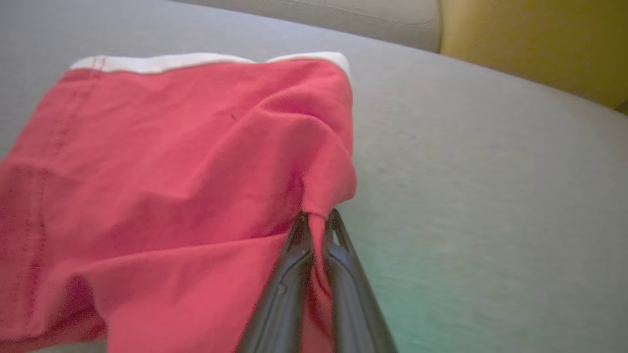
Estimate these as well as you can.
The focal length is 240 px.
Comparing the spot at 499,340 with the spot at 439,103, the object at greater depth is the spot at 439,103.
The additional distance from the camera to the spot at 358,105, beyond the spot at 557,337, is 8.5 centimetres.
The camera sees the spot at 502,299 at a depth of 13.5 centimetres.
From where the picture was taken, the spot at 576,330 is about 12.9 centimetres away.
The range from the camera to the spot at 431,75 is 25.6 centimetres.
